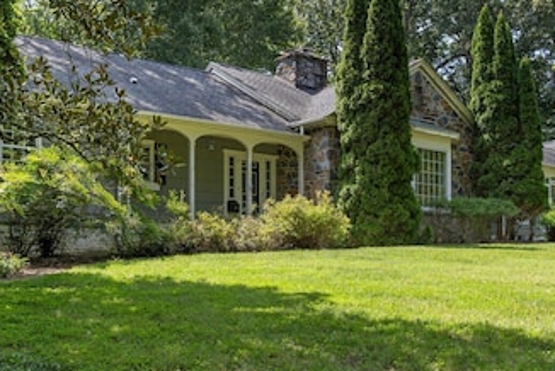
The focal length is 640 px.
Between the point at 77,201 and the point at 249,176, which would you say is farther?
the point at 249,176

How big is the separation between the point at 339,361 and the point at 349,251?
758cm

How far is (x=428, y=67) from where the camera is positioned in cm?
1855

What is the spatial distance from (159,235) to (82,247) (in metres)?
1.89

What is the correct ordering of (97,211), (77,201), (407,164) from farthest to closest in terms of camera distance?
(407,164) > (97,211) > (77,201)

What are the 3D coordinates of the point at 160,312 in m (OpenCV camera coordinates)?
(-1.03, 1.12, 5.67)

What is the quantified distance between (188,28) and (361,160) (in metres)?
15.8

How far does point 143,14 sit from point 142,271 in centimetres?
487

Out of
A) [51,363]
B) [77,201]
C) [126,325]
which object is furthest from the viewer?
[77,201]

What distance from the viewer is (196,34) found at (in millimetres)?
28256

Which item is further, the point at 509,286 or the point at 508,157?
the point at 508,157

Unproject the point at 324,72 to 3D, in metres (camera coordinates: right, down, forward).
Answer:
(1.53, -3.73, 20.85)

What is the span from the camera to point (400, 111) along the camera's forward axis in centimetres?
1502

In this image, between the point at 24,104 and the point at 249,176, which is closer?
the point at 24,104

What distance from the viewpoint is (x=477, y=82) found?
64.8ft

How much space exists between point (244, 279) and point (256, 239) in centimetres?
440

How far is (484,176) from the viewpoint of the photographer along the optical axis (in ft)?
62.8

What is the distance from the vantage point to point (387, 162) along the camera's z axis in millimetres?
14534

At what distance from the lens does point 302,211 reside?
12467 millimetres

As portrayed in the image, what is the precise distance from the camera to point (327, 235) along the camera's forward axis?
1301 cm

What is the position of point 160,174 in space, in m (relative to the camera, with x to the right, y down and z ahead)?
(-0.86, -0.08, 4.66)

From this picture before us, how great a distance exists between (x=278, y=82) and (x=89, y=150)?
1510 cm

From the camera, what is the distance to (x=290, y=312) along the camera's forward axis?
226 inches
